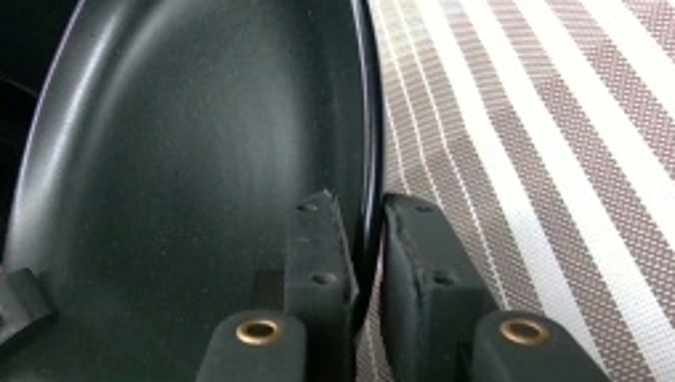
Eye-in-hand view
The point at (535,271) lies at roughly 0.216 m from the camera.
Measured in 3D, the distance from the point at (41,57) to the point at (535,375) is 1.879 m.
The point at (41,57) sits 1.662 m from the camera.
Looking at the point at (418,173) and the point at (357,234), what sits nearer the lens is the point at (357,234).
